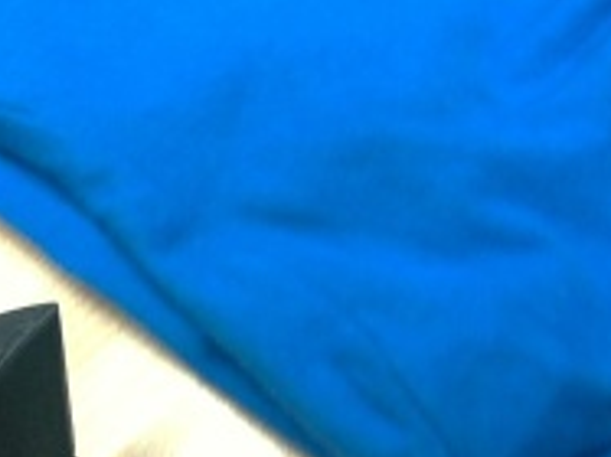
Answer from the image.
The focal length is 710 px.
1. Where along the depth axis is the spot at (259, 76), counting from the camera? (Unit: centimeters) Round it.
14 cm, roughly.
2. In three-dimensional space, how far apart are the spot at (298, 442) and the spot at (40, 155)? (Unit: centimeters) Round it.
Just about 7 cm.
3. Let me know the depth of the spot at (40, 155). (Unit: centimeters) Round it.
The spot at (40, 155) sits about 13 cm away.
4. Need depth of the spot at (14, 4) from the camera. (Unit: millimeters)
Looks like 162 mm.
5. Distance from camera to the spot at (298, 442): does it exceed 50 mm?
Yes
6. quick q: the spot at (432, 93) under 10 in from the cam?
Yes
